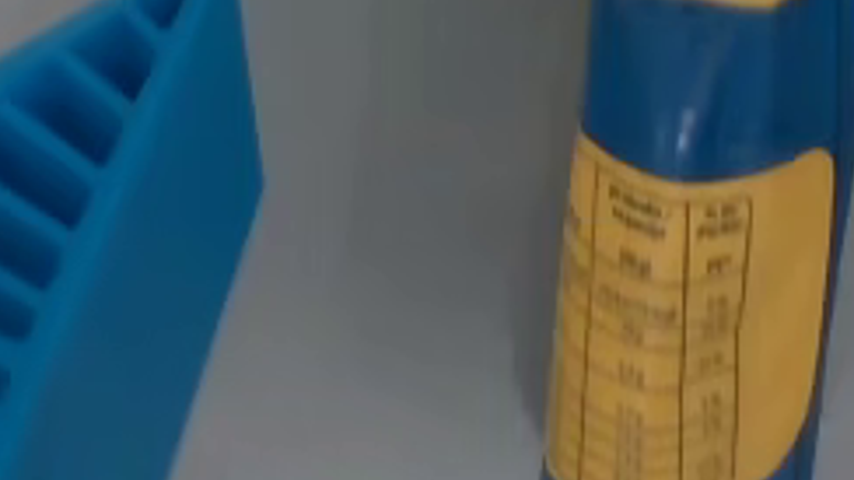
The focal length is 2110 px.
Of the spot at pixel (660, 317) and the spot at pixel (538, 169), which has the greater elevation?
the spot at pixel (660, 317)
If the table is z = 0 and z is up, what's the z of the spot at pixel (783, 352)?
1.2 inches
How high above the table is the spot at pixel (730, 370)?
1.4 inches
